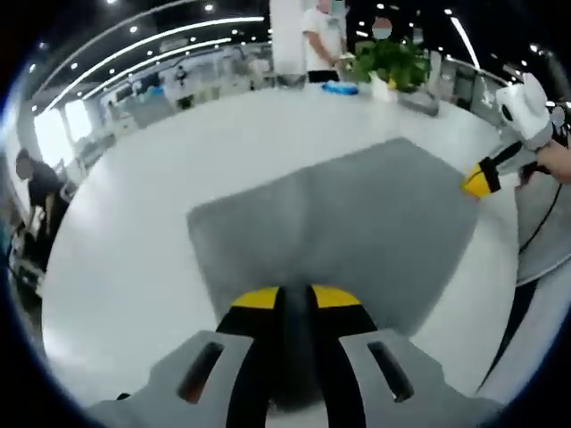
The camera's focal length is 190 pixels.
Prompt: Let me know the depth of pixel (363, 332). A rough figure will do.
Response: 62 mm.

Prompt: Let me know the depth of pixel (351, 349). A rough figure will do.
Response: 52 mm.

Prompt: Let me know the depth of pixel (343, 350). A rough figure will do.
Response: 52 mm.

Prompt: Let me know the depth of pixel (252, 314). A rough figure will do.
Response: 78 mm.

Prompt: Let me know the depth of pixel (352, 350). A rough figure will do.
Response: 51 mm.

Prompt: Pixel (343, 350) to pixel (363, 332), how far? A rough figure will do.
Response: 15 mm.

